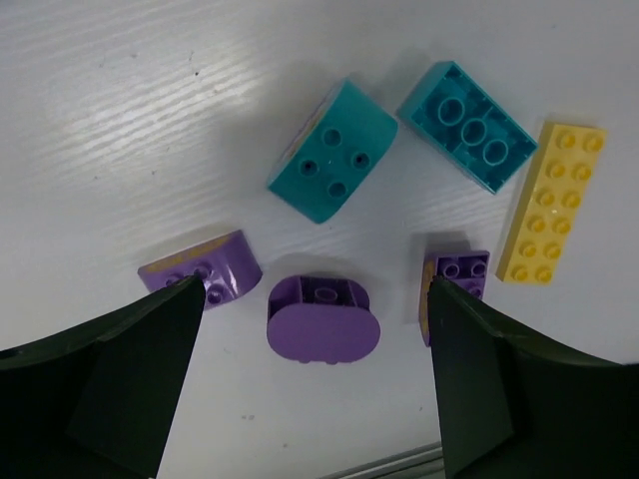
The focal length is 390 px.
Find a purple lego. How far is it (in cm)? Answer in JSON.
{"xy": [322, 321], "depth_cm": 21.1}
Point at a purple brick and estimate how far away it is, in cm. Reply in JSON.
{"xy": [464, 268], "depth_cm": 22.3}
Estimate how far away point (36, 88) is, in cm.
18.2
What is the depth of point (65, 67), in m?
0.18
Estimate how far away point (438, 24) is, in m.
0.19
